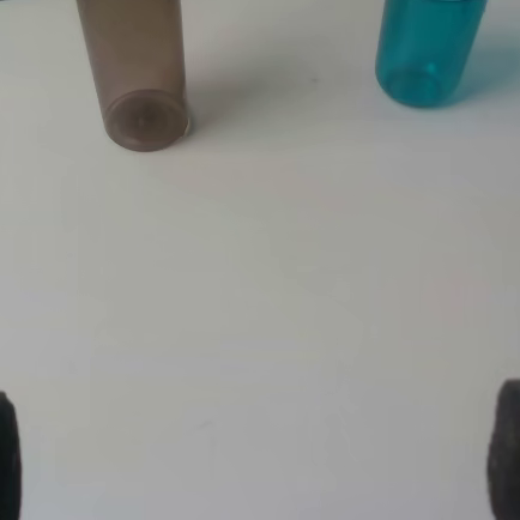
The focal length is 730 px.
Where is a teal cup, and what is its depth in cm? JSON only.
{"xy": [433, 25], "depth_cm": 48.5}
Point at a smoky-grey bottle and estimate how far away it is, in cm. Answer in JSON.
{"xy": [127, 46], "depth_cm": 44.7}
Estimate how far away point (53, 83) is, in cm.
55.8
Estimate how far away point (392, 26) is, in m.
0.508
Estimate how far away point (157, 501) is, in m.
0.360
